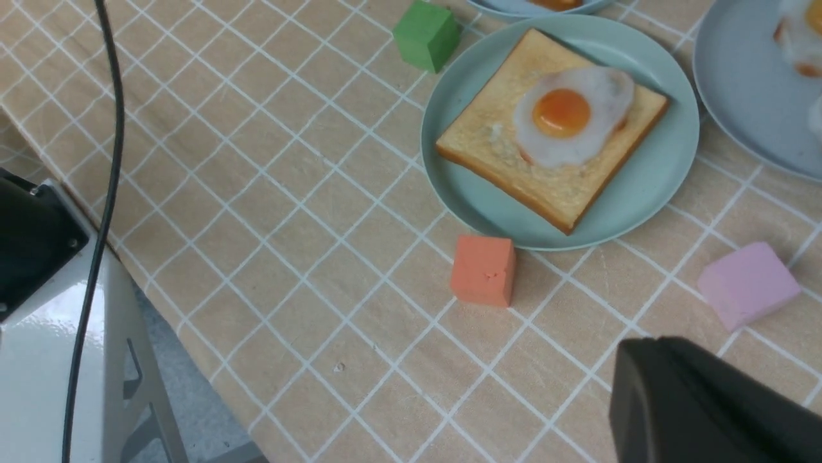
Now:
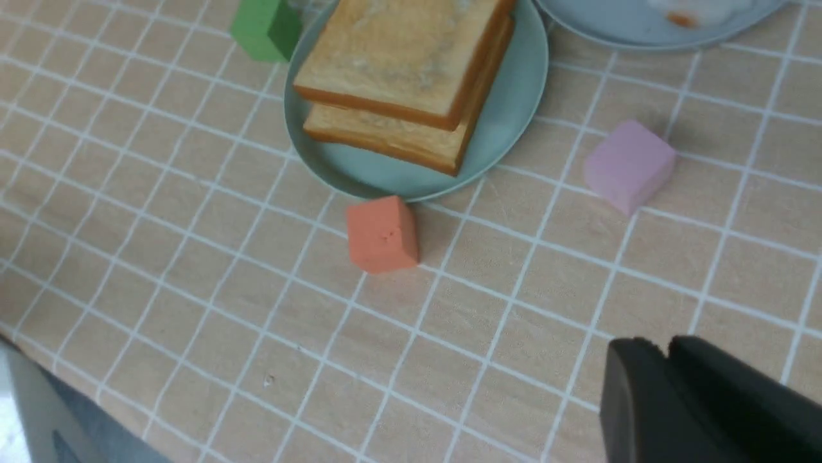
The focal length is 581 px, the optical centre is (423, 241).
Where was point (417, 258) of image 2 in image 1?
[509, 302]
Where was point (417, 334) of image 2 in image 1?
[489, 374]
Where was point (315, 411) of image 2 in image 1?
[374, 412]
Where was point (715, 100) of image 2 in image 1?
out of view
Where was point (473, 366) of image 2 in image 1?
[536, 424]
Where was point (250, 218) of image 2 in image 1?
[361, 209]
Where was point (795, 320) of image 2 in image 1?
out of view
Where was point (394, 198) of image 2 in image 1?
[508, 242]
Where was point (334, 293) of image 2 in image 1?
[421, 307]
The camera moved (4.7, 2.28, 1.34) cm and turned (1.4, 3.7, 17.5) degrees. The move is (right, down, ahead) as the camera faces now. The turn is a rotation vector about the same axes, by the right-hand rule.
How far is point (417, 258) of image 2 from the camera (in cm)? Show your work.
Match in image 1: (509, 302)
Lens distortion: small
Corrected for the turn = (509, 302) rotated by (-1.4, -3.7, -17.5) degrees = (488, 293)
Parallax in x = 488 − 417 = 71 px
Pixels from centre = 488 − 423 = 65 px
Depth = (focal length × move right − pixels from centre × move ahead) / parallax = (581 × 4.7 − 65 × 1.34) / 71 = (2730.7 − 87.1) / 71 = 2643.6 / 71 = 37.2 cm
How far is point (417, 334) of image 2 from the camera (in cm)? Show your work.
Match in image 1: (489, 374)
Lens distortion: small
Corrected for the turn = (489, 374) rotated by (-1.4, -3.7, -17.5) degrees = (491, 367)
Parallax in x = 491 − 417 = 74 px
Pixels from centre = 491 − 423 = 68 px
Depth = (focal length × move right − pixels from centre × move ahead) / parallax = (581 × 4.7 − 68 × 1.34) / 74 = (2730.7 − 91.12) / 74 = 2639.58 / 74 = 35.7 cm
